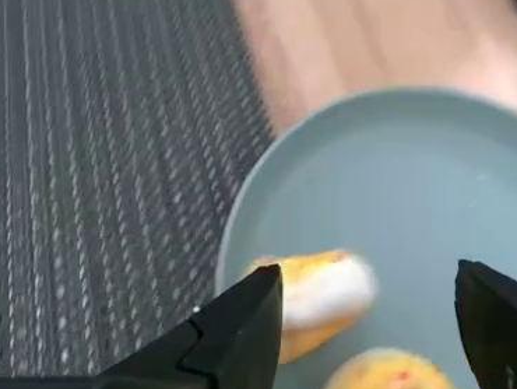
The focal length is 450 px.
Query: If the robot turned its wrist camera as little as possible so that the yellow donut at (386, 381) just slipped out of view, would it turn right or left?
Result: left
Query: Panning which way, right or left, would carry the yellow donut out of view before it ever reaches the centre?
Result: left
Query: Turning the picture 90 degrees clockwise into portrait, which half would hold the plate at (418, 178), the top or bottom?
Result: bottom
